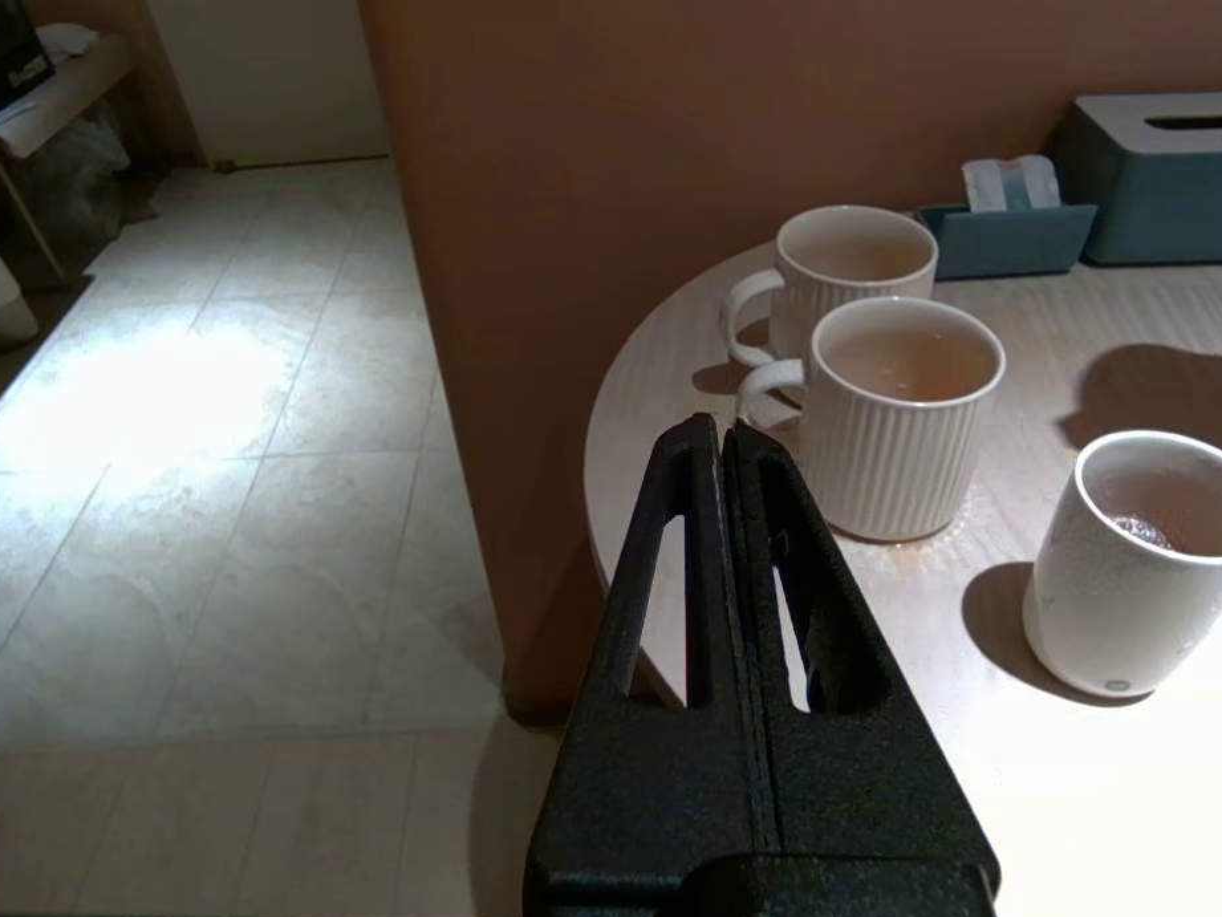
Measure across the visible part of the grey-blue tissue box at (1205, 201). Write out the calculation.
Actual size ≈ 13.4 cm
Edges: (1203, 93), (1207, 261)
Size in pixels = sqrt((1207 - 1203)^2 + (261 - 93)^2) = 168 px
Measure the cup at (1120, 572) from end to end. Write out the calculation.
Actual size ≈ 11.6 cm
Edges: (1048, 668), (1214, 449)
Size in pixels = sqrt((1214 - 1048)^2 + (668 - 449)^2) = 275 px
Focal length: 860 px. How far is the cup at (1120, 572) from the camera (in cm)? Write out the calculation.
Depth = focal length * actual size / size in pixels = 860 * 11.6 / 275 = 36.3 cm
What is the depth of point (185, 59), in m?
2.365
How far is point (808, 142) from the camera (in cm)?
70.0
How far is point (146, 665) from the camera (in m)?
1.290
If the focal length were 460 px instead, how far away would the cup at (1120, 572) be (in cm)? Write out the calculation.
Depth = focal length * actual size / size in pixels = 460 * 11.6 / 275 = 19.4 cm
